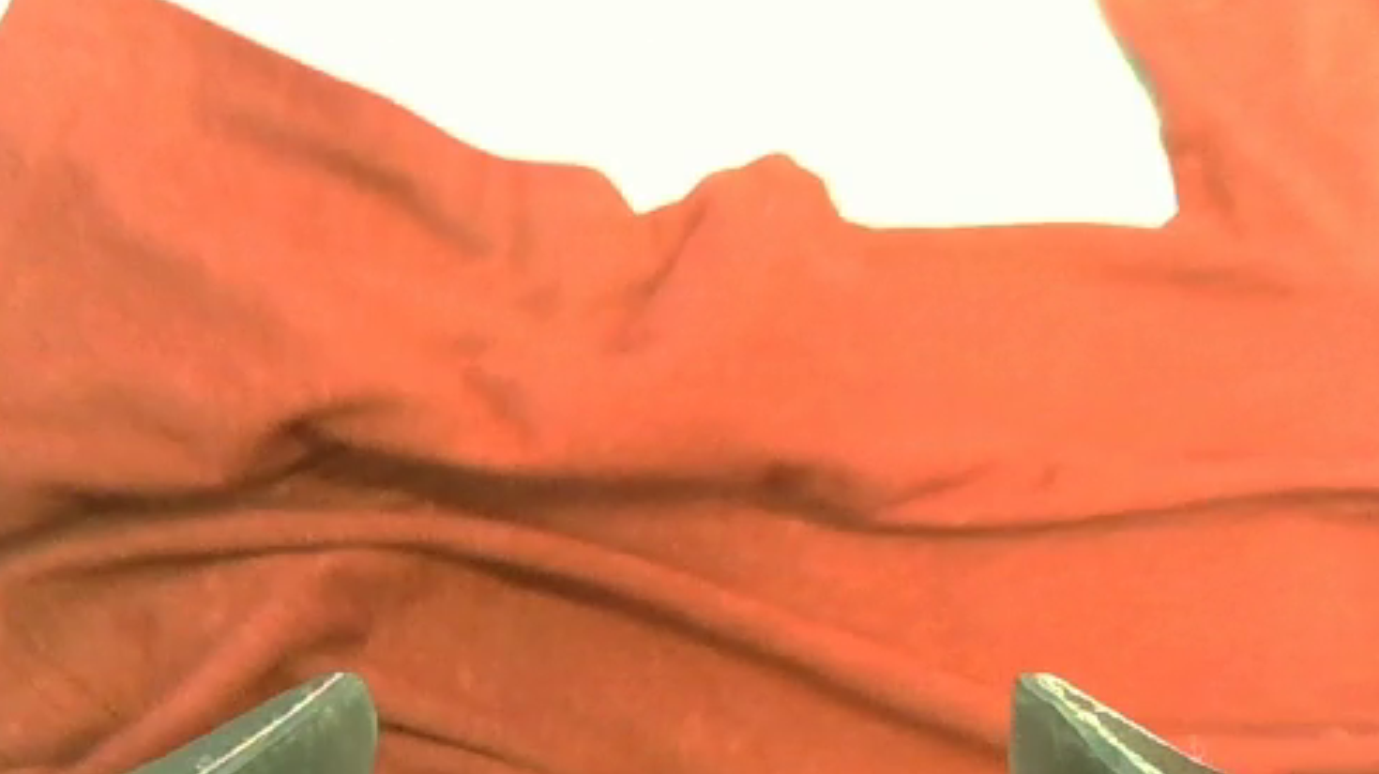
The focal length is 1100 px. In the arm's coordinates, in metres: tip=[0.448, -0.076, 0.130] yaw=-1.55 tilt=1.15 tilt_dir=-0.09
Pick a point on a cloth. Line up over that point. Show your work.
Cloth: at (693, 510)
Going straight down, the gripper lands at: (577, 763)
Gap right in the picture ~ 0.025 m
Gap up in the picture ~ 0.060 m
Picture right, in the arm's axes = (cos(yaw), sin(yaw)) = (cos(-1.55), sin(-1.55)) = (0.021, -1.000)
Picture up, in the arm's axes = (-sin(yaw), cos(yaw)) = (1.000, 0.021)
Move = gap right * picture right + gap up * picture up = 0.025 * (0.021, -1.000) + 0.060 * (1.000, 0.021) = (0.061, -0.024) m
Goal = tip + move = (0.448, -0.076) + (0.061, -0.024) = (0.509, -0.100) m
Distance to move = sqrt(0.061**2 + (-0.024)**2) = 0.066 m
Lined up before the move (within 0.02 m)? 0.066 >= 0.02, so no
